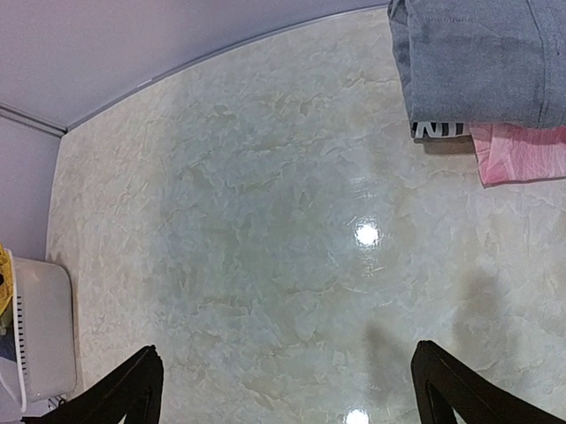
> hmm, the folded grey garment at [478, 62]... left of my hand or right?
Right.
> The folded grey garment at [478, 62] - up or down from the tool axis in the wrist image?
Up.
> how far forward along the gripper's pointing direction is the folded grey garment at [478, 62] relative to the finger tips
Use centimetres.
15.4 centimetres.
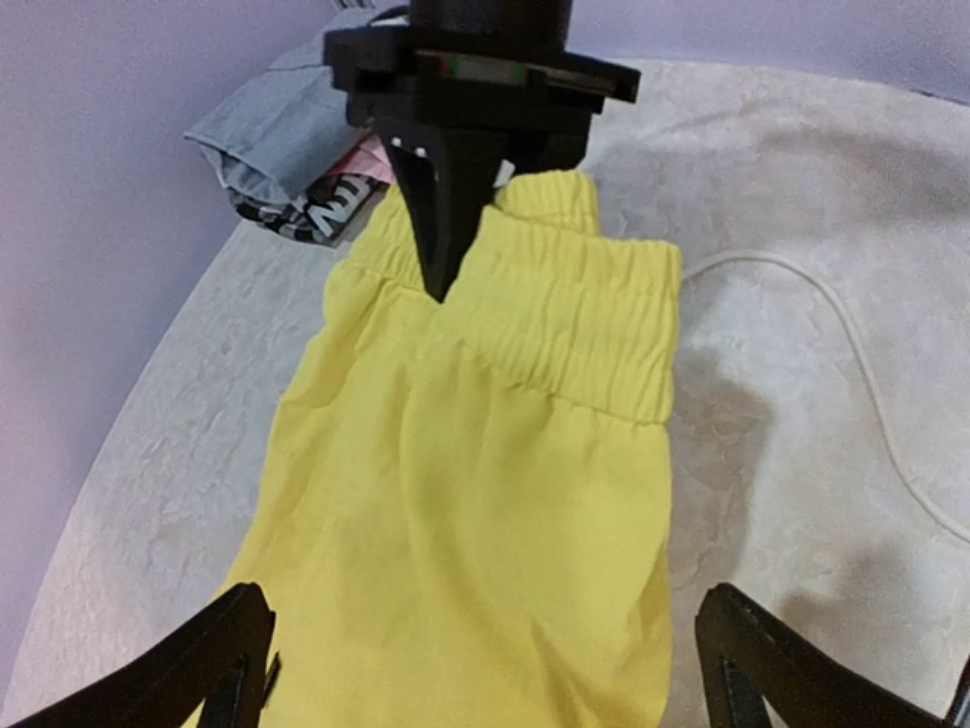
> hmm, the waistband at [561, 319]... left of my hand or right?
Right.
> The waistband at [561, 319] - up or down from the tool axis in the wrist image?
Up.
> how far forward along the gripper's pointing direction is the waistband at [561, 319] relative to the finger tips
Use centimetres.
7.3 centimetres.
